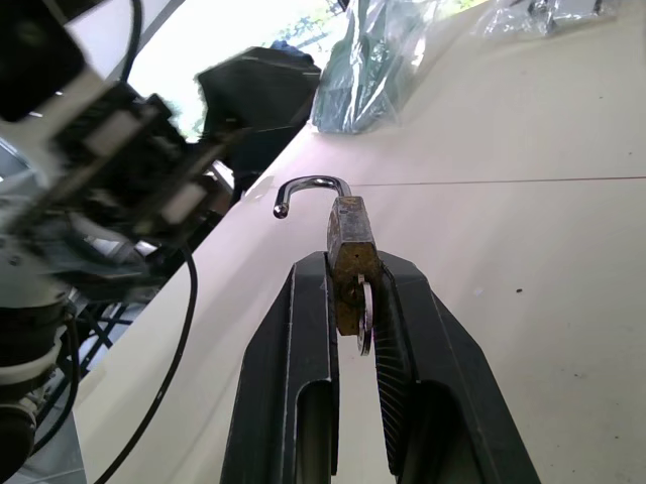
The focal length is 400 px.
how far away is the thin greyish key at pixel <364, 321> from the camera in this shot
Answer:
8.0 centimeters
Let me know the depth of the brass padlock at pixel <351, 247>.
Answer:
8.0 centimeters
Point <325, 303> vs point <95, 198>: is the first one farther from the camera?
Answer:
no
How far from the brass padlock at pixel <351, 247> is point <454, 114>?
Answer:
38.4 centimeters
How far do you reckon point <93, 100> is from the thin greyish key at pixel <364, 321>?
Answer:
12.9 centimeters
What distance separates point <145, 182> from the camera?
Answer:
15.7 centimeters
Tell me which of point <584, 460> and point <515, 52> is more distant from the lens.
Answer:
point <515, 52>
